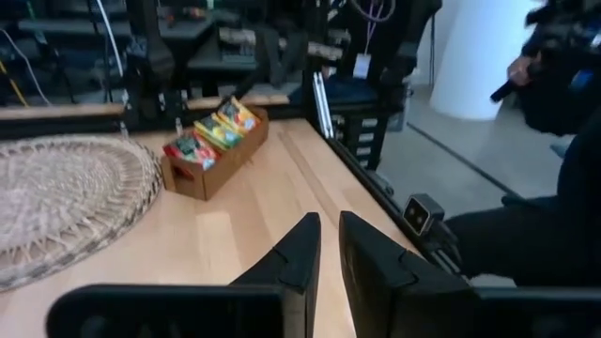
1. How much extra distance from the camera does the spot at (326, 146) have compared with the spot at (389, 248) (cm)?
57.4 centimeters
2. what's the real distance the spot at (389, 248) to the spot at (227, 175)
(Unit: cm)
46.6 centimeters
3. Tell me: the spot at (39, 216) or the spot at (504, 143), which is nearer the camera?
the spot at (39, 216)
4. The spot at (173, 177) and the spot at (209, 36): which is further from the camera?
the spot at (209, 36)
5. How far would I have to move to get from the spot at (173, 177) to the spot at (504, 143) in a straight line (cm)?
263.0 centimeters
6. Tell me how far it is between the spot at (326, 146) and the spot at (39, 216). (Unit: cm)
48.6 centimeters
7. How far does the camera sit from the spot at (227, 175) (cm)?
51.6 centimeters
